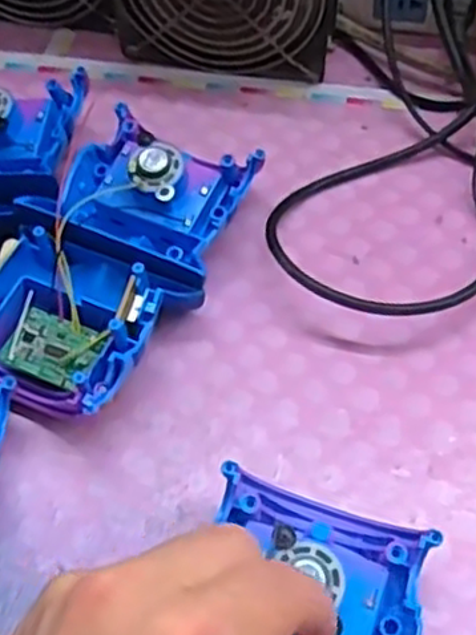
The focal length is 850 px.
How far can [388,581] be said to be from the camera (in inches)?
12.12

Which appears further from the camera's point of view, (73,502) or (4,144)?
(4,144)

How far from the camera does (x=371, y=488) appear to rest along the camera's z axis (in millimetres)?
351

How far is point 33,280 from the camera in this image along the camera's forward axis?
0.38 meters

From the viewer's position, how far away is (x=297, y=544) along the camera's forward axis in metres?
0.29

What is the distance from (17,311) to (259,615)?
0.21 meters

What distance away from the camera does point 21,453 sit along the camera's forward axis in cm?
36.3

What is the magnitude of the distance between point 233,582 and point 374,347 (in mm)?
192

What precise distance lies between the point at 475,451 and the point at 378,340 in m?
0.07

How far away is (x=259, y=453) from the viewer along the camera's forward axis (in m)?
0.36

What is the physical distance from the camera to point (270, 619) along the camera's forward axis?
0.21 meters

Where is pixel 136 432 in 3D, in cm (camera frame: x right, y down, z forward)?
(-4.4, 4.9, 36.5)

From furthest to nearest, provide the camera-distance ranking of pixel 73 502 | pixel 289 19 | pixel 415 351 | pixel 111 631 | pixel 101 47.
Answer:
pixel 101 47 > pixel 289 19 > pixel 415 351 > pixel 73 502 > pixel 111 631

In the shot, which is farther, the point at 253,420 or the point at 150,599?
the point at 253,420

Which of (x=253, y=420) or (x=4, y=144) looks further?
(x=4, y=144)

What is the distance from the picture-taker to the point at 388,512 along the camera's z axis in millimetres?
345

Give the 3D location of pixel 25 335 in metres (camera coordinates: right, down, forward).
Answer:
(-0.093, 0.008, 0.372)

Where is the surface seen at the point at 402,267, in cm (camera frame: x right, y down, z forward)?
(7.9, -2.4, 41.3)

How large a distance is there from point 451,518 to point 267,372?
0.10m

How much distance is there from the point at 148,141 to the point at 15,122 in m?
0.07

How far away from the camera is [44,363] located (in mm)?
364

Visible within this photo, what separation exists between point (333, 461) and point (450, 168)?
17.5 centimetres

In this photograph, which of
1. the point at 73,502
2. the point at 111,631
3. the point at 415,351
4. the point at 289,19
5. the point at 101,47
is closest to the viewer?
the point at 111,631
